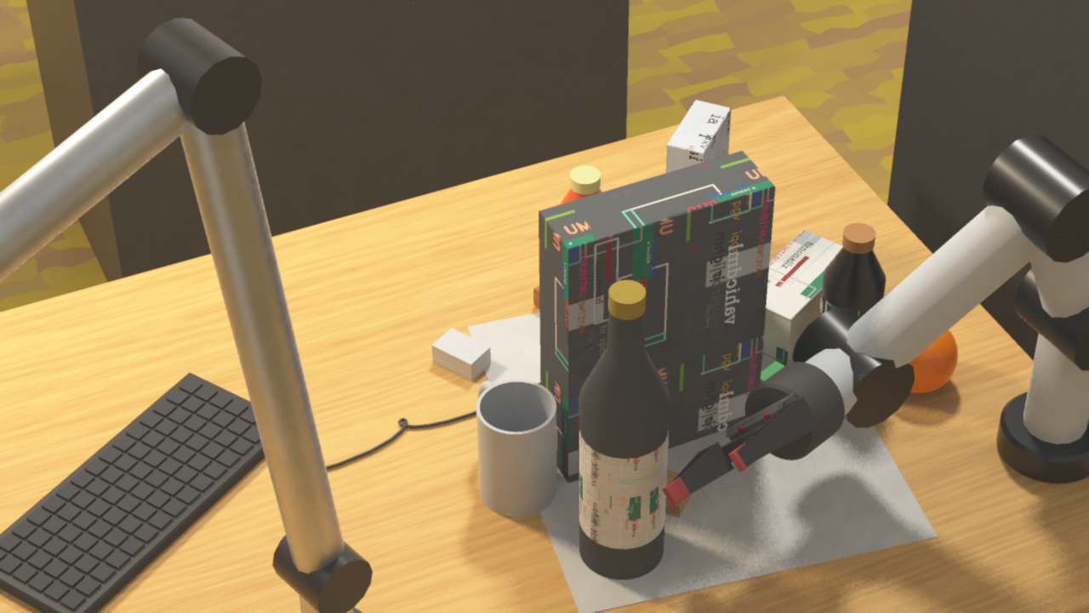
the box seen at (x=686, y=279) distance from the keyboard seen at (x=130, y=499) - 54 cm
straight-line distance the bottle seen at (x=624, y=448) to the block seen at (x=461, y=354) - 34 cm
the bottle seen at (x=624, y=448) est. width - 7 cm
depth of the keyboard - 196 cm
